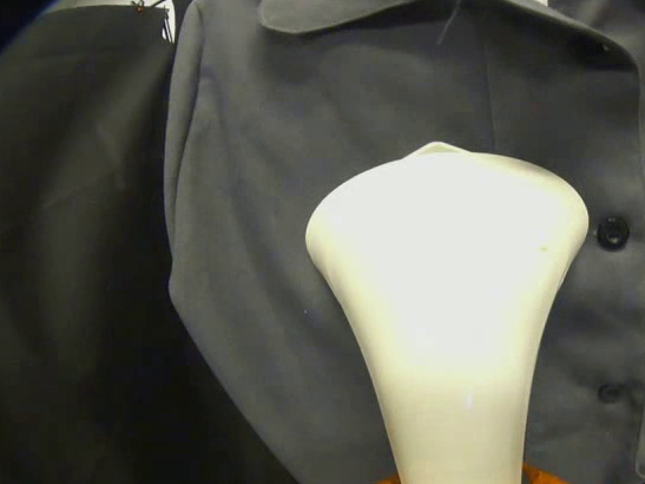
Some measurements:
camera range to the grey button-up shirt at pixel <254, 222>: 18.9 cm
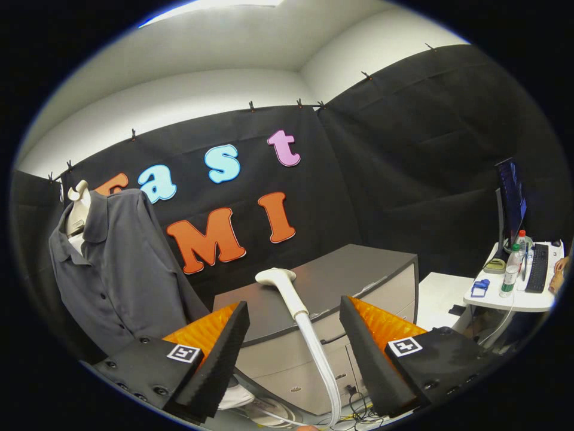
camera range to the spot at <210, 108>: 121.9 cm
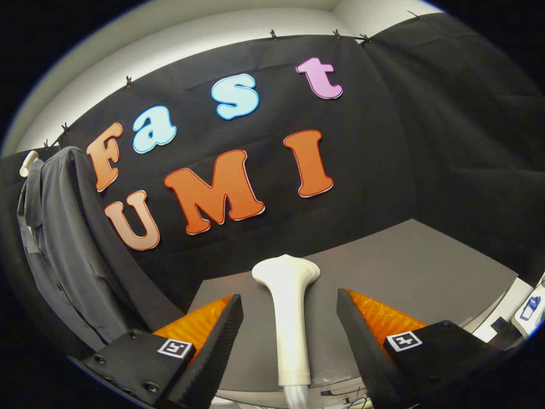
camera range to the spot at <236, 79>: 78.2 cm
